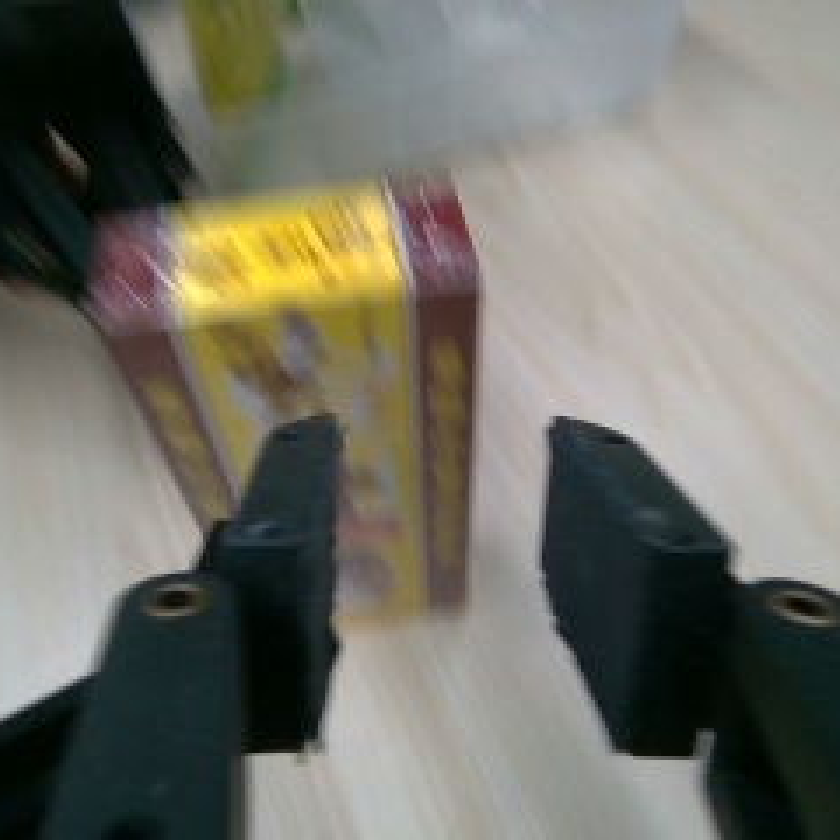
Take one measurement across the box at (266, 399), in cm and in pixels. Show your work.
Real size ≈ 6.1 cm
Opposite edges: (141, 399), (474, 399)
Size in pixels = 474 - 141 = 333 px
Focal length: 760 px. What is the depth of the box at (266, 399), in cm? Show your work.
Depth = focal length * real size / size in pixels = 760 * 6.1 / 333 = 13.9 cm
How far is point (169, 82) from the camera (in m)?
0.368
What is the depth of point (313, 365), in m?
0.133
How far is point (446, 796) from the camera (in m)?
0.182
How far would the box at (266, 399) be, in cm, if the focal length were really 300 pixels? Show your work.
Depth = focal length * real size / size in pixels = 300 * 6.1 / 333 = 5.5 cm
